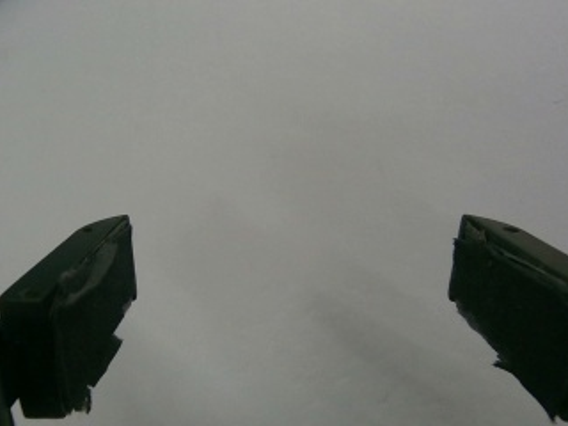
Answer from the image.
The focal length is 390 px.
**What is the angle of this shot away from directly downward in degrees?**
31

